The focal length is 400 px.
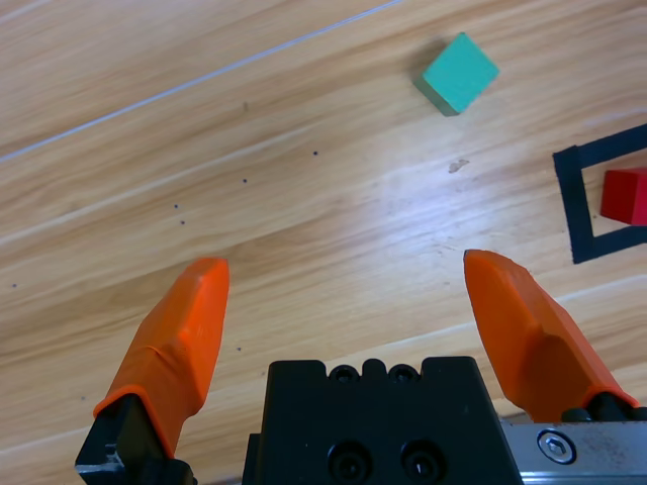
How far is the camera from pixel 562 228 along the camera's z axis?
0.35m

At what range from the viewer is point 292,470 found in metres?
0.06

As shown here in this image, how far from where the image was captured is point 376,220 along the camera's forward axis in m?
0.36

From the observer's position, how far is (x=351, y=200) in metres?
0.35

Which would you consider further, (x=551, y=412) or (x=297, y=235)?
(x=297, y=235)

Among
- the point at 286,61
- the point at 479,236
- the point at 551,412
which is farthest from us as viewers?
the point at 479,236

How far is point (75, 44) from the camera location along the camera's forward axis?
1.087 ft

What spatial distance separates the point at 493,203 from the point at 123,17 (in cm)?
34.8

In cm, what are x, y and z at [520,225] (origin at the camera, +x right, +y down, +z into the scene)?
(17.5, -1.7, 35.0)

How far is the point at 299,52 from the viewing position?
0.32m

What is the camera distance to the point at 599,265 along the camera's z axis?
35.5 centimetres

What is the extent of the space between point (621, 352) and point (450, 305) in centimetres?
17.1

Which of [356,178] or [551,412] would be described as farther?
[356,178]

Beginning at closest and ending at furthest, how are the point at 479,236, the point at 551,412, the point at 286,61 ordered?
the point at 551,412, the point at 286,61, the point at 479,236

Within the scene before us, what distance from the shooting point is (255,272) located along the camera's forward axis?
0.38m

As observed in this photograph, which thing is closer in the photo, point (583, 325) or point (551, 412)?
point (551, 412)

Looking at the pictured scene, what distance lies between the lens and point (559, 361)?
9.2 cm

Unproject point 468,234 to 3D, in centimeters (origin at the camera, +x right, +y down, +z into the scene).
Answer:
(13.0, -1.0, 35.4)

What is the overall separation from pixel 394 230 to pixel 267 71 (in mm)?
174

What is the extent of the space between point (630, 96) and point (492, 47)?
0.387 ft

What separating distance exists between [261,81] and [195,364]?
28.0cm

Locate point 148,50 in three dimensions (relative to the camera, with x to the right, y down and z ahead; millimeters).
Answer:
(-146, -164, 329)

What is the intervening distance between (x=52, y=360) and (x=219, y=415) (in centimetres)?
18.6
